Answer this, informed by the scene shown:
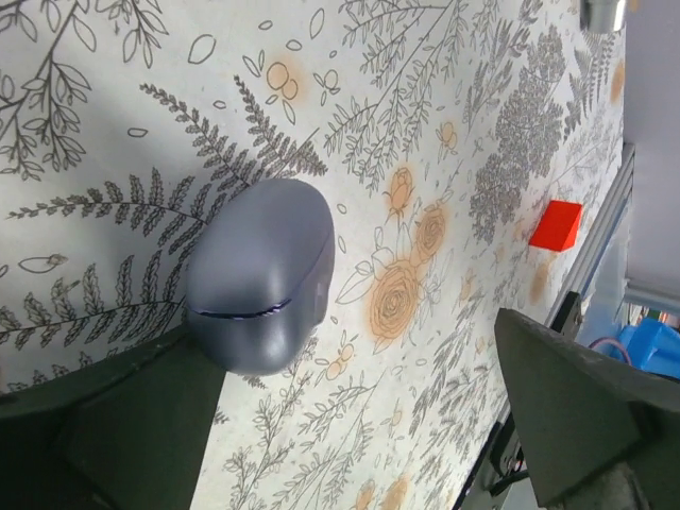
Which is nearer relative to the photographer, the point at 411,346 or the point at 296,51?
the point at 296,51

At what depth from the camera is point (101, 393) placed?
8.0 cm

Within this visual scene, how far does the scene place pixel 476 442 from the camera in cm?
37.3

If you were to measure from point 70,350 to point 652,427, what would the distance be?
0.130m

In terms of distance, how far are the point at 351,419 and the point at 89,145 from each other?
0.170m

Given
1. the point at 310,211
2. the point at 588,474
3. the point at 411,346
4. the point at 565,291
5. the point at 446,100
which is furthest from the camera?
the point at 565,291

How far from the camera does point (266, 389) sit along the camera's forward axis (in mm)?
179

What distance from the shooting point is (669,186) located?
555 millimetres

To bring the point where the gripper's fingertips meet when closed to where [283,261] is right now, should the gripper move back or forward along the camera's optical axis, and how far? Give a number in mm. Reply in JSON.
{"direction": "back", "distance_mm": 29}

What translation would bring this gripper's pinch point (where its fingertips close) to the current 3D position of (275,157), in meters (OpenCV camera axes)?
(-0.028, -0.053, 0.007)

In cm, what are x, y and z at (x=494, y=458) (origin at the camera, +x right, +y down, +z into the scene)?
(14.1, 18.5, 40.4)

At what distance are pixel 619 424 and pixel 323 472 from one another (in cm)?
17.6

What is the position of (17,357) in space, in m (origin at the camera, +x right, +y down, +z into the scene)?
(-0.078, 0.025, 0.114)

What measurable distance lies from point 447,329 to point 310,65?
0.607ft

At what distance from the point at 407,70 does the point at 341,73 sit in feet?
0.135

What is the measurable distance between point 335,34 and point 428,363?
19.2 centimetres

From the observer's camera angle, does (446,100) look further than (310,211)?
Yes

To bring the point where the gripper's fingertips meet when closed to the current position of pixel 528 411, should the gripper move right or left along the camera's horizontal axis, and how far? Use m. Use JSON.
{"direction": "right", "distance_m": 0.041}

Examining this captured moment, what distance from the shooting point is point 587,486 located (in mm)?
82

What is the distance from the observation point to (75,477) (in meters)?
0.072

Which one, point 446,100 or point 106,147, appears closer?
point 106,147

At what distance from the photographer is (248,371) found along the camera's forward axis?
0.422 feet

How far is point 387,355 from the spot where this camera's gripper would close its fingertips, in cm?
9.6

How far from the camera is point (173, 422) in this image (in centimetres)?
10.8

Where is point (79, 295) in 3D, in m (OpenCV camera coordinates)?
(-0.067, 0.011, 0.121)

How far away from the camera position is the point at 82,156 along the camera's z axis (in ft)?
0.374

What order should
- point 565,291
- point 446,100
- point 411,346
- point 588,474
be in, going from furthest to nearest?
point 565,291
point 411,346
point 446,100
point 588,474
